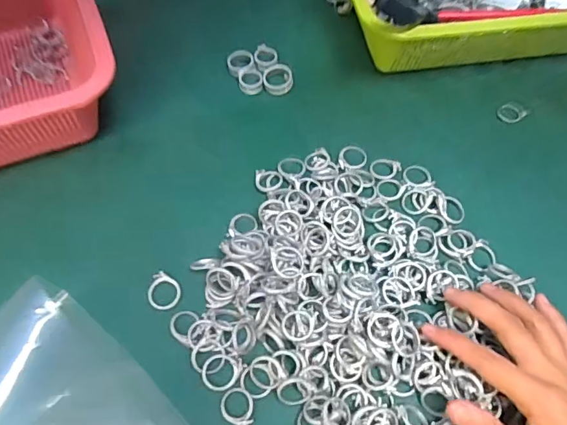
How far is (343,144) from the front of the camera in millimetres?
438

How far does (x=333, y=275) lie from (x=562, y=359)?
0.15 metres

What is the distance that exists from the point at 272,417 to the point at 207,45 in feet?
1.11

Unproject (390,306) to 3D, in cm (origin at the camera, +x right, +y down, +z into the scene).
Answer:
(7.4, 6.5, 35.5)

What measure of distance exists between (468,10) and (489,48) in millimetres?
41

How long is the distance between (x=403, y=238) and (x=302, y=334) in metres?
0.11

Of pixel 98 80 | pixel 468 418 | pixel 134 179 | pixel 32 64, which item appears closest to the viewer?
pixel 468 418

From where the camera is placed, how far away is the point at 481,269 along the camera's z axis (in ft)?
1.25

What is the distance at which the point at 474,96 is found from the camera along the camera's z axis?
47.1cm

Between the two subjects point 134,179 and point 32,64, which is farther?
point 32,64

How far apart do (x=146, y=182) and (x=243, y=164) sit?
83mm

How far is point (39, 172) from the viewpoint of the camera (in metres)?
0.42

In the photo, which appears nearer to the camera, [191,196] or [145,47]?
[191,196]

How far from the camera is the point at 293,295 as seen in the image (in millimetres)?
356

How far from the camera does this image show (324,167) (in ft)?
1.39

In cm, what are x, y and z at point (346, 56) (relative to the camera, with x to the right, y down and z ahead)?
(6.0, -14.9, 48.6)

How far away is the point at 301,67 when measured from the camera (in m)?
0.48

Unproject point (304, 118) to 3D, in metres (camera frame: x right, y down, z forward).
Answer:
(0.019, -0.083, 0.455)

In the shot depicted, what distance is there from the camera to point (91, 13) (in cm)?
39.9

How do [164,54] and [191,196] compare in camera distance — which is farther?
[164,54]

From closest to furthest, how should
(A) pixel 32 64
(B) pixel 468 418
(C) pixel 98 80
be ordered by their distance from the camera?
(B) pixel 468 418, (C) pixel 98 80, (A) pixel 32 64

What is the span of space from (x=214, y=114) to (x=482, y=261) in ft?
0.84

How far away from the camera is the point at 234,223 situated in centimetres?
39.6
